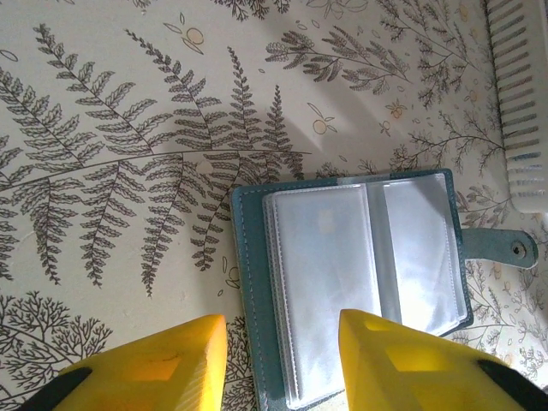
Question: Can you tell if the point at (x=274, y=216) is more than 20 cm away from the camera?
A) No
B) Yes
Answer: A

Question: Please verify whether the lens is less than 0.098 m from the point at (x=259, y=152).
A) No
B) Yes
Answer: A

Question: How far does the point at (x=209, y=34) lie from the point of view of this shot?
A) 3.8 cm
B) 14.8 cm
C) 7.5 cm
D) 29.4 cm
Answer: B

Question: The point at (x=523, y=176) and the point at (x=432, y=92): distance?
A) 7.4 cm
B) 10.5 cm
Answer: B

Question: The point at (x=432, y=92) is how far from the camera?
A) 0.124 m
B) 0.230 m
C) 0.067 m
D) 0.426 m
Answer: B

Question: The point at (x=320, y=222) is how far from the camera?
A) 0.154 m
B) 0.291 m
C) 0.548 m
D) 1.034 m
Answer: A

